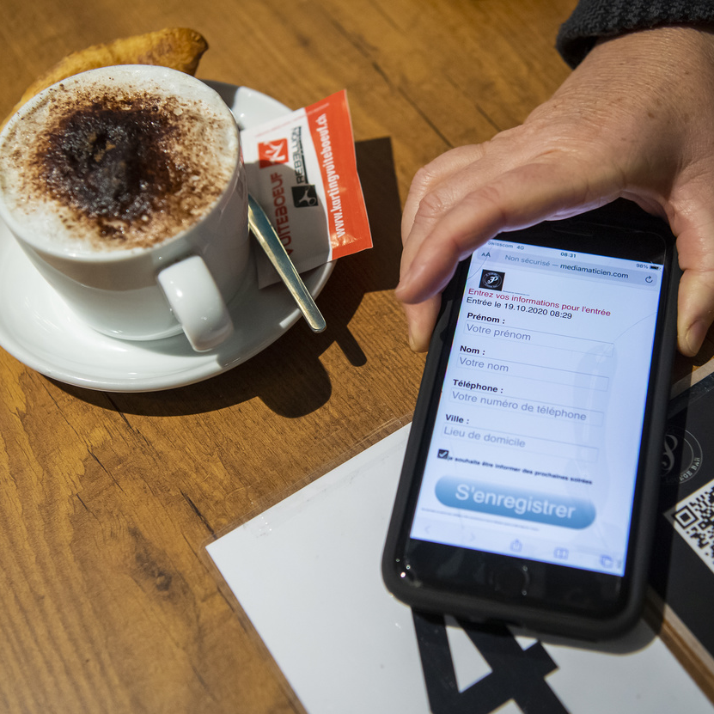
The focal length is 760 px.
> Which one is farther, camera-wise: the black phone case or the red sugar packet?
1. the red sugar packet
2. the black phone case
1
> real length of the smartphone?
1. 30 centimetres
2. 14 centimetres
2
> Teleop here, how wide is the white coffee cup so I can set the jaws?
1. 10 centimetres
2. 7 centimetres
1
> Find the true width of the black phone case.
1. 16 centimetres
2. 9 centimetres
3. 5 centimetres
2
> I want to know how far the white coffee cup is from the camera.
1. 24 centimetres
2. 40 centimetres
1
